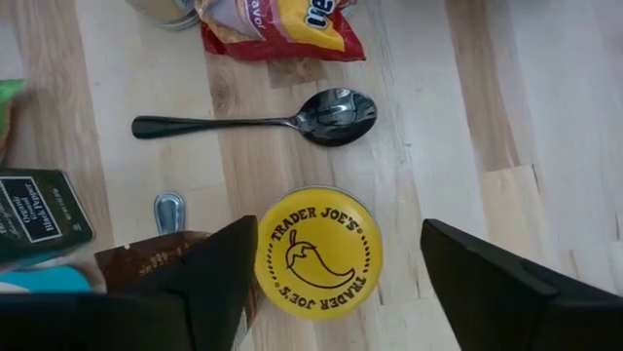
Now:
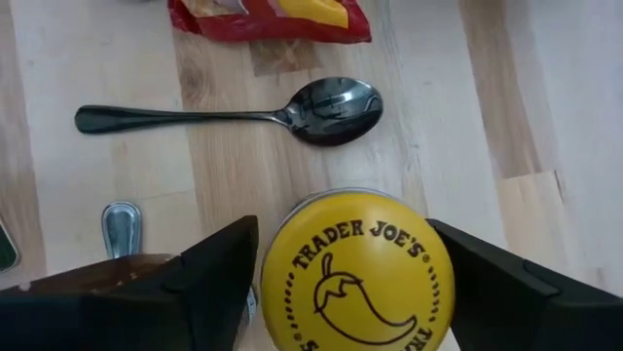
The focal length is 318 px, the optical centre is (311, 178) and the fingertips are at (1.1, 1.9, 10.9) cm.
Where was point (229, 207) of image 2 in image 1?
[252, 196]
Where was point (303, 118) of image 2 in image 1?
[310, 124]
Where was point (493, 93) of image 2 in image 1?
[477, 96]
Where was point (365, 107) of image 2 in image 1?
[356, 117]
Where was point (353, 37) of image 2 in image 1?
[350, 57]
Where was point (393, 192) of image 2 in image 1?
[388, 183]
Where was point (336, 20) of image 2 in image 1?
[335, 46]
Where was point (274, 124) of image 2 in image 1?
[288, 128]
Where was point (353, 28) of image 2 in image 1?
[349, 51]
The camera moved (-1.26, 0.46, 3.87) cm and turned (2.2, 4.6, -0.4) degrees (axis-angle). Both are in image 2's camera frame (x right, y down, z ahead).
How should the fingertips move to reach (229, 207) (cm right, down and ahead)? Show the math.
In image 1: (252, 196)
Lens distortion: small
Corrected for the turn = (252, 196) rotated by (-2.2, -4.6, 0.4) degrees = (225, 208)
Parallax in x = 225 − 229 = -4 px, too small to triangulate
Depth ≈ 18.3 cm
Right of the camera = (x − centre x) × depth ÷ focal length = (229 − 311) × 18.3 ÷ 318 = -4.7 cm
Down from the camera = (y − centre y) × depth ÷ focal length = (207 − 178) × 18.3 ÷ 318 = 1.7 cm
Offset = (right, down, depth) − fingertips = (-4.7, 1.7, 18.3) − (1.1, 1.9, 10.9) = (-5.8, -0.2, 7.4) cm
Is that point where the fingertips would close? no
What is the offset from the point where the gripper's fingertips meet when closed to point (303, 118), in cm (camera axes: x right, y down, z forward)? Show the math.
In image 1: (310, 124)
Lens distortion: small
Corrected for the turn = (310, 124) rotated by (-2.2, -4.6, 0.4) degrees = (285, 136)
Parallax in x = 285 − 303 = -18 px
Pixels from centre = 285 − 311 = -26 px
Depth = (focal length × move right − pixels from centre × move ahead) ÷ parallax = (318 × (-1.26) − (-26) × 3.87) ÷ (-18) = (-400.68 − (-100.62)) ÷ (-18) = -300.06 ÷ (-18) = 16.7 cm
Right of the camera = (x − centre x) × depth ÷ focal length = (303 − 311) × 16.7 ÷ 318 = -0.4 cm
Down from the camera = (y − centre y) × depth ÷ focal length = (118 − 178) × 16.7 ÷ 318 = -3.2 cm
Offset = (right, down, depth) − fingertips = (-0.4, -3.2, 16.7) − (1.1, 1.9, 10.9) = (-1.5, -5.1, 5.8) cm
Is that point where the fingertips would close? no
